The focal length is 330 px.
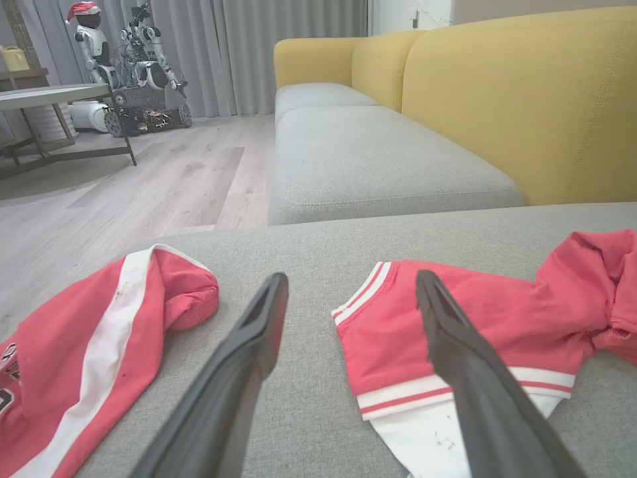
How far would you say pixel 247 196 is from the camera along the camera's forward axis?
1587 millimetres

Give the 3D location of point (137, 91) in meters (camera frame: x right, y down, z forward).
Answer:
(-1.528, -1.249, 2.902)

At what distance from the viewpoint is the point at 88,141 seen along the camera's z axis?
2.804m

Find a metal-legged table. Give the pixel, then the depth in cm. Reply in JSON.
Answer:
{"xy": [18, 99], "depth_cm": 154.2}

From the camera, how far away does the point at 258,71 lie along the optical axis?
3.429 m

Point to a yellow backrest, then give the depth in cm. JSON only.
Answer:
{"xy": [555, 99], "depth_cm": 62.7}

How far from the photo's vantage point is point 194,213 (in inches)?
56.80

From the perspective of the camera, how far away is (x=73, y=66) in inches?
127.29

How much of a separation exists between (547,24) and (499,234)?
61.6 centimetres

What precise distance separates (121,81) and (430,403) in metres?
3.723

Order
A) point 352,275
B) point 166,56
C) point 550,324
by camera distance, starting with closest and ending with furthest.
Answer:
point 550,324 → point 352,275 → point 166,56

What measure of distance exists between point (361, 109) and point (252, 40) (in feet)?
8.080

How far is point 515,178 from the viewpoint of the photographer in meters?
0.760

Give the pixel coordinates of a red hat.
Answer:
(84, 8)

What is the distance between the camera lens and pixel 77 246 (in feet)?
4.077

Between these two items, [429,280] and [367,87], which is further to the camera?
[367,87]

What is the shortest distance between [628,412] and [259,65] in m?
3.805

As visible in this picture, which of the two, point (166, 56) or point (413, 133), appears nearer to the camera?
point (413, 133)

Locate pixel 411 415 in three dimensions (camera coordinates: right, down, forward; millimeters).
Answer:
(61, 116, 203)

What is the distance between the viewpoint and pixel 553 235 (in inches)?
15.45
